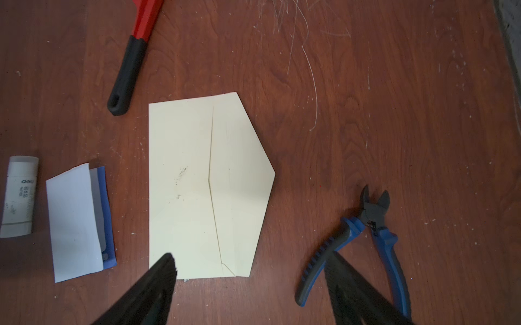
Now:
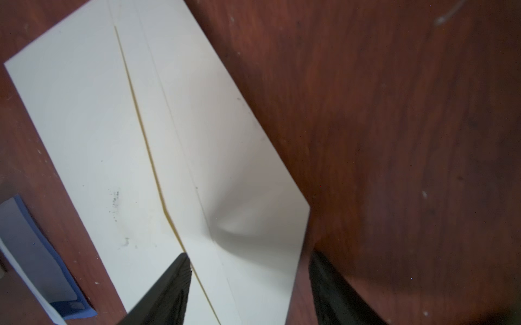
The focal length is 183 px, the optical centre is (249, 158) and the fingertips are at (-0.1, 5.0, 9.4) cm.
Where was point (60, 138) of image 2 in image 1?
[162, 139]
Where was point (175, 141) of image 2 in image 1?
[225, 149]
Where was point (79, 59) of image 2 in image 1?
[191, 112]
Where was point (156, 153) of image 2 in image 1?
[214, 153]
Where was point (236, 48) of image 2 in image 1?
[256, 123]
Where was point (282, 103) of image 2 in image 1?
[268, 142]
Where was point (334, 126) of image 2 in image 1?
[284, 152]
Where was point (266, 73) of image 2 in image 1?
[264, 133]
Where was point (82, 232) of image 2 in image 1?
[143, 193]
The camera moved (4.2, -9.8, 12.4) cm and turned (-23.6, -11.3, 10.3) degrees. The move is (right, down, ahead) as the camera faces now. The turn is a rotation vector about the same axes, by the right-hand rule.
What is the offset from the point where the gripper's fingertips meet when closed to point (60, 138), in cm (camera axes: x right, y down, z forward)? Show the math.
Same point in image 1: (162, 139)
Lens distortion: small
Without the rotation = (162, 139) rotated by (23.6, 11.3, -10.3) degrees = (187, 74)
Parallax in x = 187 − 60 = 127 px
Pixels from centre = 187 − 249 = -62 px
Depth = (focal length × move right − pixels from centre × move ahead) / parallax = (183 × 4.2 − (-62) × 12.4) / 127 = (768.6 − (-768.8)) / 127 = 1537.4 / 127 = 12.1 cm
Right of the camera = (x − centre x) × depth / focal length = (60 − 249) × 12.1 / 183 = -12.5 cm
Down from the camera = (y − centre y) × depth / focal length = (138 − 158) × 12.1 / 183 = -1.3 cm
From the fingertips = (right, down, depth) − fingertips = (-12.5, -1.3, 12.1) − (-0.1, 5.0, 9.4) = (-12.4, -6.3, 2.7) cm
Between the fingers? no
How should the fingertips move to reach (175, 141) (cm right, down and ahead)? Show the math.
Same point in image 1: (225, 149)
Lens distortion: small
Without the rotation = (225, 149) rotated by (23.6, 11.3, -10.3) degrees = (252, 69)
Parallax in x = 252 − 175 = 77 px
Pixels from centre = 252 − 249 = 3 px
Depth = (focal length × move right − pixels from centre × move ahead) / parallax = (183 × 4.2 − 3 × 12.4) / 77 = (768.6 − 37.2) / 77 = 731.4 / 77 = 9.5 cm
Right of the camera = (x − centre x) × depth / focal length = (175 − 249) × 9.5 / 183 = -3.8 cm
Down from the camera = (y − centre y) × depth / focal length = (141 − 158) × 9.5 / 183 = -0.9 cm
From the fingertips = (right, down, depth) − fingertips = (-3.8, -0.9, 9.5) − (-0.1, 5.0, 9.4) = (-3.7, -5.9, 0.1) cm
Between the fingers? no
